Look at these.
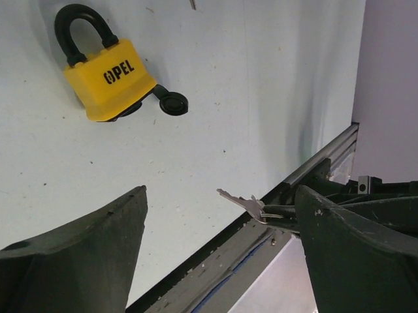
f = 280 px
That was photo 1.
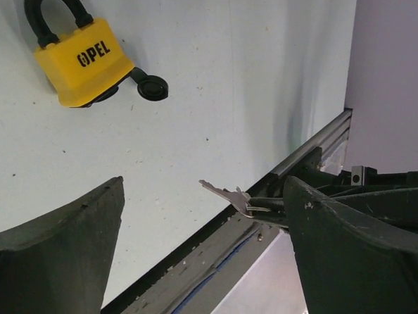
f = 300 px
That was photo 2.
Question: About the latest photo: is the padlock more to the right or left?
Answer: left

